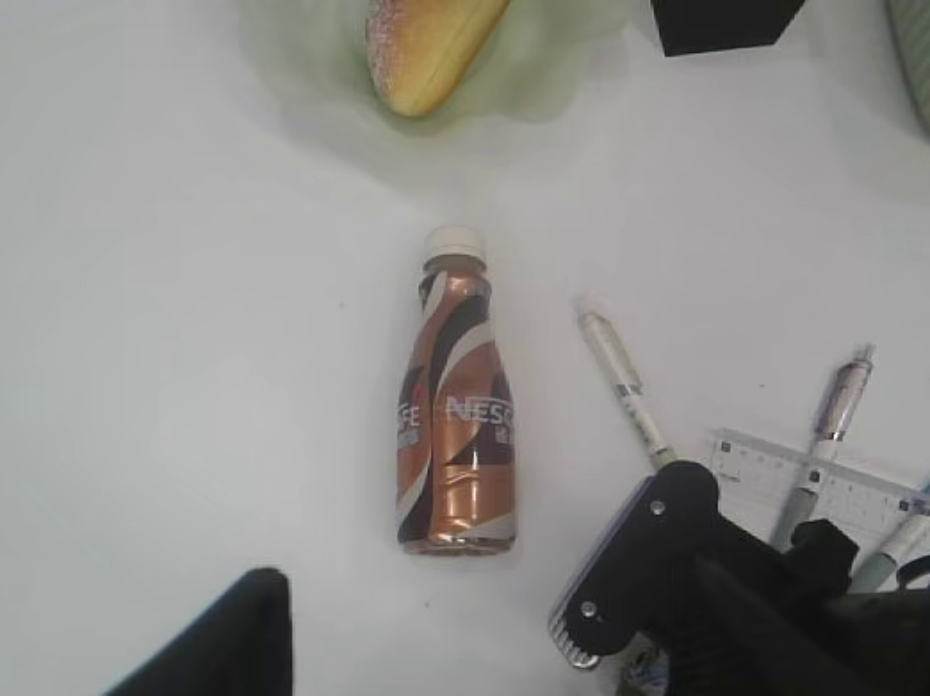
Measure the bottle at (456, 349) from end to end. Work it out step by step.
Actual span ~ 16.5 cm
Edge pixels: (456, 226), (456, 554)
Span in the image = 554 - 226 = 328 px
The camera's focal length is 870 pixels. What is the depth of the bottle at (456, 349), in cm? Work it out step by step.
Distance = focal length * actual span / span in the image = 870 * 16.5 / 328 = 43.8 cm
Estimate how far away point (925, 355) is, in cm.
50.2
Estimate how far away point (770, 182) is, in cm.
51.3
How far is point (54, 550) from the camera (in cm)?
42.4
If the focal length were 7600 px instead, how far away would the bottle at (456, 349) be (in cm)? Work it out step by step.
Distance = focal length * actual span / span in the image = 7600 * 16.5 / 328 = 382.3 cm
